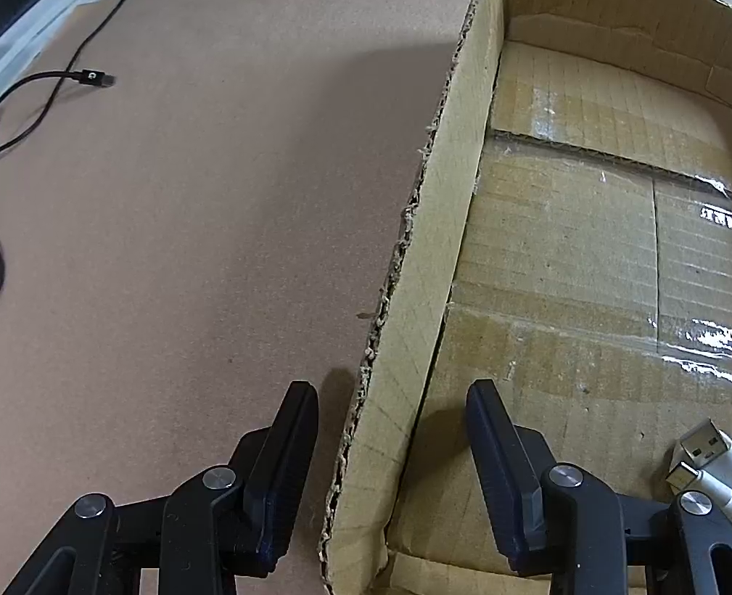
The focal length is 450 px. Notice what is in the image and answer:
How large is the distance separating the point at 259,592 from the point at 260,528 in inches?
2.73

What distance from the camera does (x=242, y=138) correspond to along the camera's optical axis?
0.191 m

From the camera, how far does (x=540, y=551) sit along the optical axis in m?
0.064

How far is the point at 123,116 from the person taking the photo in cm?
21.2

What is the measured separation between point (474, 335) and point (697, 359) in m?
0.084

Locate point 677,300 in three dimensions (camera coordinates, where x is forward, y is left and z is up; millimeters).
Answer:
(136, -114, -2)

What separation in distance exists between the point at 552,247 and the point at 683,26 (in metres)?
0.153

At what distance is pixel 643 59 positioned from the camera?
0.591ft

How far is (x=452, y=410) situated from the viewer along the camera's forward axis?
12.9 cm

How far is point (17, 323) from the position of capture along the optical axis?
162 mm

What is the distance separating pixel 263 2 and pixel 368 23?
86 mm

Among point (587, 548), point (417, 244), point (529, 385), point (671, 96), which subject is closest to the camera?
point (587, 548)

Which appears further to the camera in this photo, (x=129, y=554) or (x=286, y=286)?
(x=286, y=286)

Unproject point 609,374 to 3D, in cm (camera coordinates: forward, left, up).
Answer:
(12.8, -7.8, -2.6)

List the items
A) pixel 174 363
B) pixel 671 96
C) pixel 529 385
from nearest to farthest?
pixel 529 385
pixel 174 363
pixel 671 96

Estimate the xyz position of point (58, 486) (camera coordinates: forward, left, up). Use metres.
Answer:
(0.132, 0.120, -0.074)

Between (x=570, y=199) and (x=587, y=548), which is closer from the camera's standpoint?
(x=587, y=548)

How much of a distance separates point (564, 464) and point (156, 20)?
1.182 feet

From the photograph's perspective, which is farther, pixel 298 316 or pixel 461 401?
pixel 298 316

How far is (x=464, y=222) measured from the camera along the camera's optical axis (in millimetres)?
155

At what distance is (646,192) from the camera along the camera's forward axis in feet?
0.510

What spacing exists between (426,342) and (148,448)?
10.2 cm

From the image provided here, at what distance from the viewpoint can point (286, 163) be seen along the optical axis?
182 millimetres
